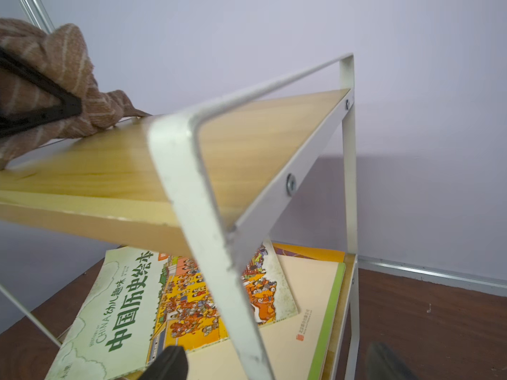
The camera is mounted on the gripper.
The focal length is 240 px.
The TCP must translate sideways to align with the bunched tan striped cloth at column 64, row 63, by 6.7 inches left.
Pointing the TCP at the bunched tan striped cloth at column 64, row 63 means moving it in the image up.
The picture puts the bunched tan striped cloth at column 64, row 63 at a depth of 8.0 inches.
